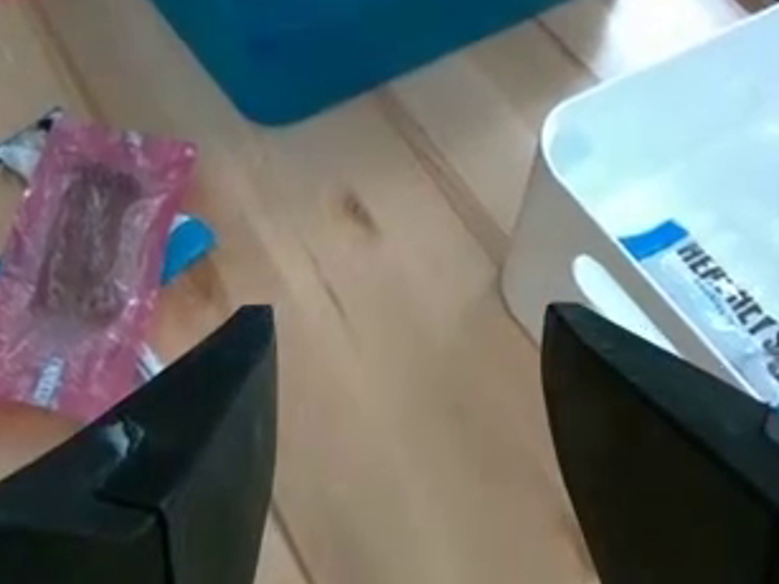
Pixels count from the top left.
**What would you say the width of the packet at 67,305 is in mm? Format: JSON**
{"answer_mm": 52}

**Checking: how far is the packet at 67,305 from my camera right now in mm? Format: JSON**
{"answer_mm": 272}

